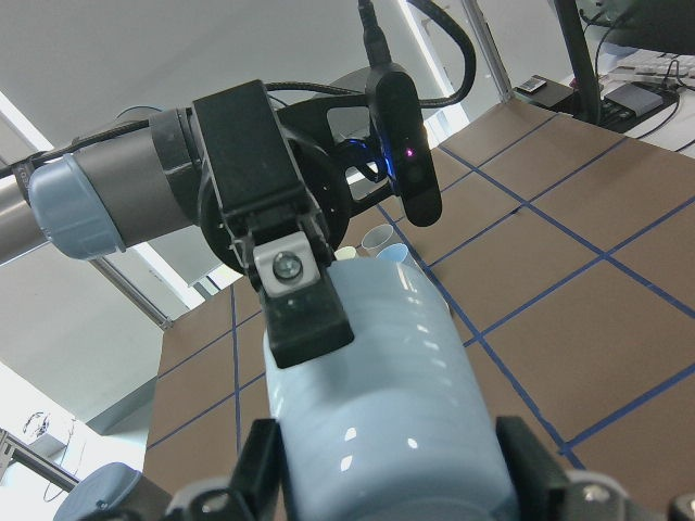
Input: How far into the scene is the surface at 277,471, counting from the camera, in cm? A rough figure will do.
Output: approximately 14 centimetres
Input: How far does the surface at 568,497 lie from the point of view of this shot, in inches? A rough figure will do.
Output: approximately 4 inches
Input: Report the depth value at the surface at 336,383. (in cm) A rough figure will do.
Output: approximately 14 centimetres
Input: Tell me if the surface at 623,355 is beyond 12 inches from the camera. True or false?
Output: true
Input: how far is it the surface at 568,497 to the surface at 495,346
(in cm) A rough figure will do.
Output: approximately 72 centimetres
